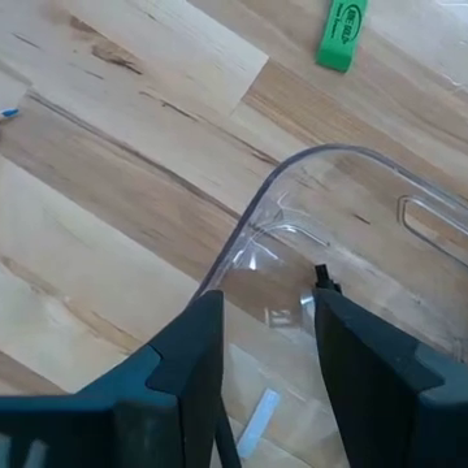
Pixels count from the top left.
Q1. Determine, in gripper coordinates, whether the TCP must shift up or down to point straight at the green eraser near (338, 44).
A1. up

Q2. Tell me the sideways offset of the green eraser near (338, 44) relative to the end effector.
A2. right: 48 millimetres

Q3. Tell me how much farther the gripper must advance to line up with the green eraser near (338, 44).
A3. around 170 millimetres

